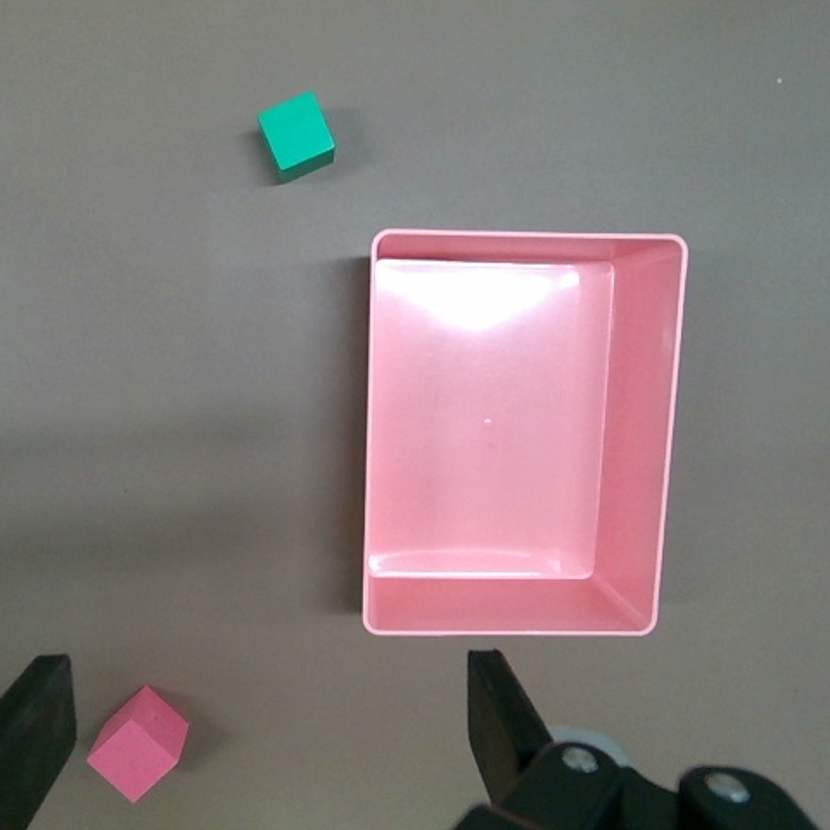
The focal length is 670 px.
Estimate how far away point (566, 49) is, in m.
0.578
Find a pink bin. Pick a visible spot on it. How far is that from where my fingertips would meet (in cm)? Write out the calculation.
Where the fingertips would meet: pixel (271, 661), depth ≈ 16.4 cm
Pink bin: pixel (666, 434), depth ≈ 53.0 cm
Ahead = object depth − fingertip depth = 53.0 − 16.4 = 36.6 cm
Right of the fingertips ≈ 29.1 cm
Down from the fingertips ≈ -4.6 cm
Total distance = √(ahead² + right² + down²) = √(36.6² + 29.1² + (-4.6)²) = 47.0 cm
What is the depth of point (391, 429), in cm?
62.3
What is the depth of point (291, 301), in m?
0.609
